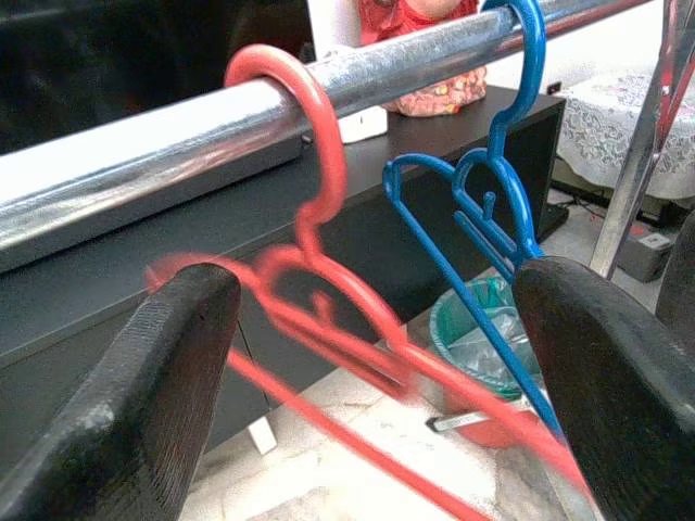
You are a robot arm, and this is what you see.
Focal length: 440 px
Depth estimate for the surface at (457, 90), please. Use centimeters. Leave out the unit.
82.2
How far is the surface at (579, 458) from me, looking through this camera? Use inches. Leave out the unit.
3.0
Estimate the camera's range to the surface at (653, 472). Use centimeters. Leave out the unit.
6.0
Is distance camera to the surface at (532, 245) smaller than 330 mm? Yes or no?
yes
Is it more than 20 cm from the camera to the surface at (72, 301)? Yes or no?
yes
